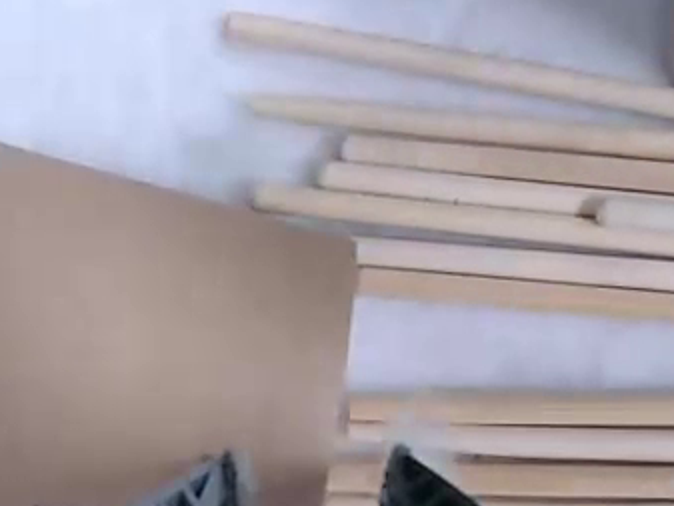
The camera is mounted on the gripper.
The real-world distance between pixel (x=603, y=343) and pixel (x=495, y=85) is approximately 5 cm.
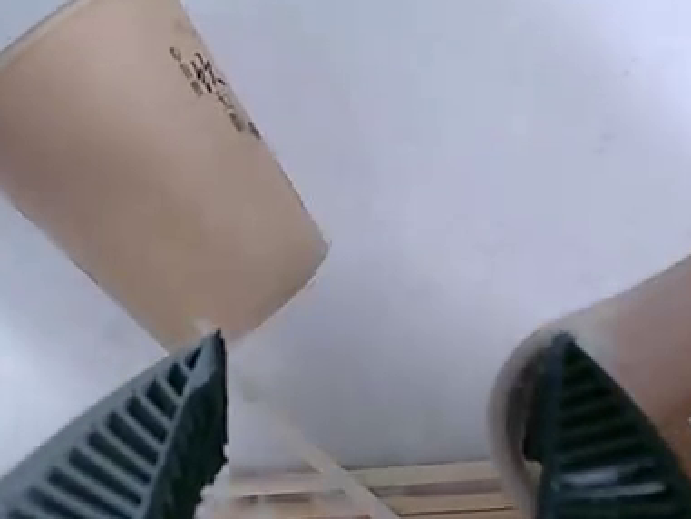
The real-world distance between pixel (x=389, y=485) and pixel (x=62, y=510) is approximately 18 cm.
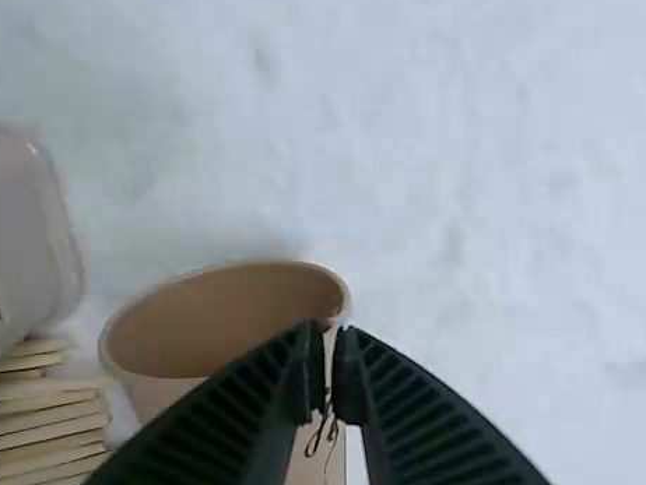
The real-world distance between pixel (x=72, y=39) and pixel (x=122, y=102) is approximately 2 cm.
